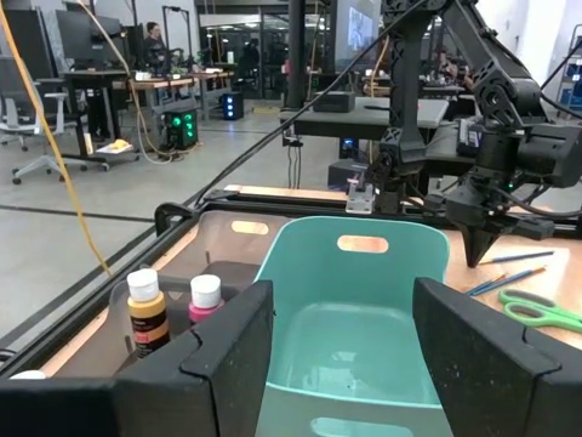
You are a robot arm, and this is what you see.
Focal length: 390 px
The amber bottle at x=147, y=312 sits 0.380 m from the camera.
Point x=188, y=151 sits 4.732 m from the camera.
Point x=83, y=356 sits 0.381 m from the camera.
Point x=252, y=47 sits 5.439 m from the camera.
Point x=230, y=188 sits 0.918 m from the camera.
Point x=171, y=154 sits 4.509 m from the camera.
